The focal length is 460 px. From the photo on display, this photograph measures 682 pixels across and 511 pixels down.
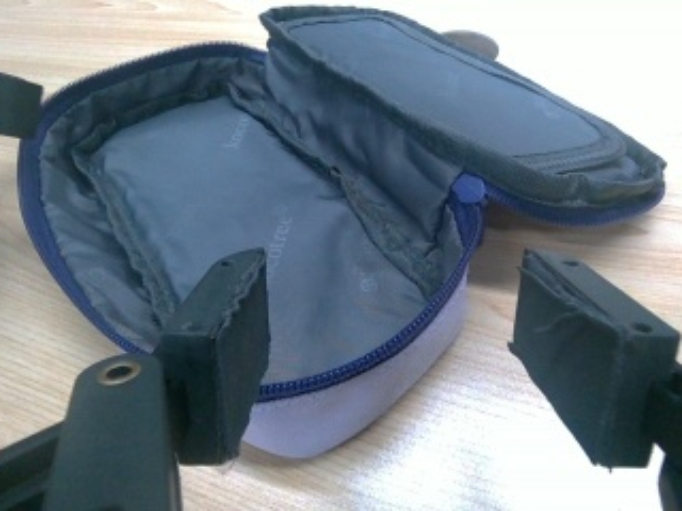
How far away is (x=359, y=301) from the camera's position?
178 mm

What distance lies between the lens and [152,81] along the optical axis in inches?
10.03

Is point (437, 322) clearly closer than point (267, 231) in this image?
Yes

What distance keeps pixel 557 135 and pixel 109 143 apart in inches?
8.67

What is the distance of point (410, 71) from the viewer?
0.213 metres

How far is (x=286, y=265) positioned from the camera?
0.193 metres

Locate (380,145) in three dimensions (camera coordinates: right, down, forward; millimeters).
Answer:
(17, -48, 200)

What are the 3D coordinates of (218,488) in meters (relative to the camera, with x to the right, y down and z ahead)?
(-0.040, 0.076, 0.151)

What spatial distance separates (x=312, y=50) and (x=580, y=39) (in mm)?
173

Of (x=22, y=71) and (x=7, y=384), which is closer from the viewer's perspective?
(x=7, y=384)

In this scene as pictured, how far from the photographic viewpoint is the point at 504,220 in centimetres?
20.2

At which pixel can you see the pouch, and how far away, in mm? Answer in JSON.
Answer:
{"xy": [361, 416], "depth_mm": 143}

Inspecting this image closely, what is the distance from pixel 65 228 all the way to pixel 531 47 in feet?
0.902

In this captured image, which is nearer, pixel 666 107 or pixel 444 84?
pixel 444 84

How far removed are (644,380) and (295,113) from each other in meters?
0.215

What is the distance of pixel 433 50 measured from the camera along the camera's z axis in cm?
23.4

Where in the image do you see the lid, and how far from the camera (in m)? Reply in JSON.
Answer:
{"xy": [457, 96], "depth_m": 0.197}

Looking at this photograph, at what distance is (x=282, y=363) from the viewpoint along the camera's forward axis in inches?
6.56

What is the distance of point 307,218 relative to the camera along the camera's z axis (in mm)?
208
